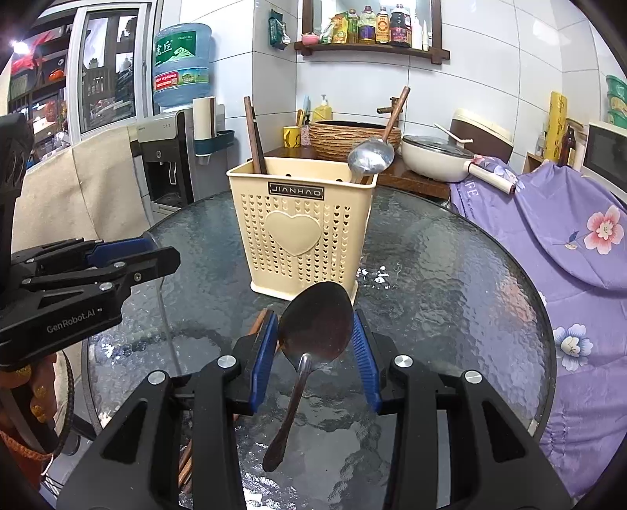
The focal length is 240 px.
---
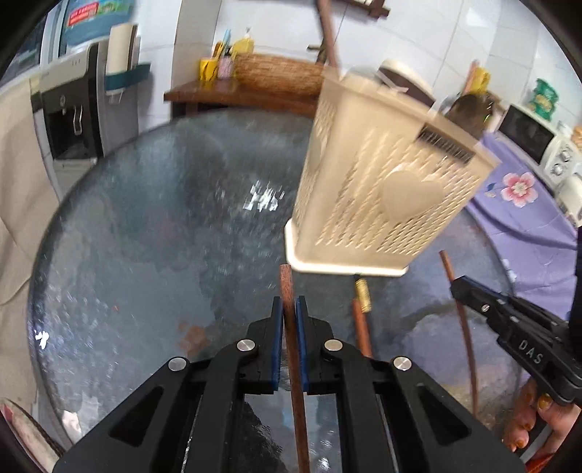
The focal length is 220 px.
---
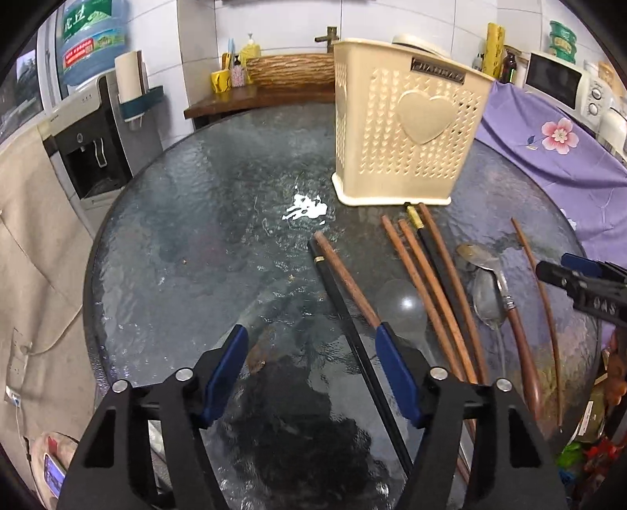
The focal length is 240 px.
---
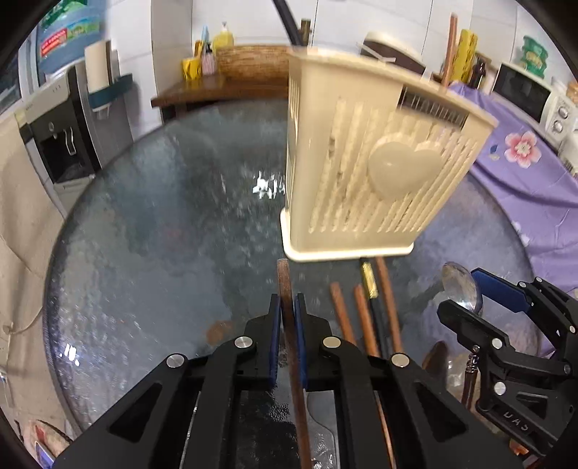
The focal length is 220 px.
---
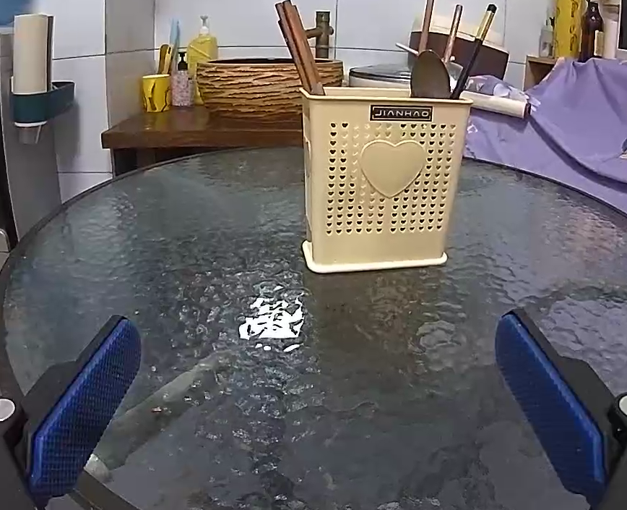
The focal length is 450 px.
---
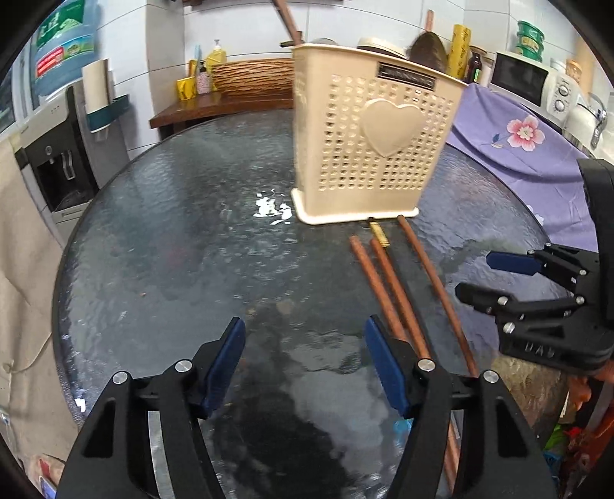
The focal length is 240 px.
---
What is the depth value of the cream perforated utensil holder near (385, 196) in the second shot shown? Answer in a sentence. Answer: The depth at the cream perforated utensil holder near (385, 196) in the second shot shown is 13.7 cm.
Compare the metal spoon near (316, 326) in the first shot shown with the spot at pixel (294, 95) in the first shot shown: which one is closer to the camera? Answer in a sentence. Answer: In the comparison between the metal spoon near (316, 326) in the first shot shown and the spot at pixel (294, 95) in the first shot shown, the closer to the camera is the metal spoon near (316, 326) in the first shot shown.
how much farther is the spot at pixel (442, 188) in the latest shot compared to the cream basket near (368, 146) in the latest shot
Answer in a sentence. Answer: Subtracting the depth of the cream basket near (368, 146) in the latest shot from that of the spot at pixel (442, 188) in the latest shot gives 13.3 cm.
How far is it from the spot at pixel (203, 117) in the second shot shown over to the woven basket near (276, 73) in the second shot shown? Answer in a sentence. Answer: The real-world distance between the spot at pixel (203, 117) in the second shot shown and the woven basket near (276, 73) in the second shot shown is approximately 35.1 cm.
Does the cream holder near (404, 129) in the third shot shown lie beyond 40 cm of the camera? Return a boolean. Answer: false
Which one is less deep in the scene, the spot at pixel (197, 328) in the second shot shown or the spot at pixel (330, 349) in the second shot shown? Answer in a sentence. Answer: Of the spot at pixel (197, 328) in the second shot shown and the spot at pixel (330, 349) in the second shot shown, nearest the camera position is the spot at pixel (330, 349) in the second shot shown.
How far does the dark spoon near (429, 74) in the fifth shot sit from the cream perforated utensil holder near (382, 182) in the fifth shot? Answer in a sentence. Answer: Between the cream perforated utensil holder near (382, 182) in the fifth shot and the dark spoon near (429, 74) in the fifth shot, the distance is 10.9 cm.
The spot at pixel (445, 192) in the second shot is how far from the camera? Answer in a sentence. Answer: The photo places the spot at pixel (445, 192) in the second shot at a depth of 13.3 cm.
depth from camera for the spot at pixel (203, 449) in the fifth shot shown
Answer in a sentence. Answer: The camera sees the spot at pixel (203, 449) in the fifth shot shown at a depth of 22.3 cm.
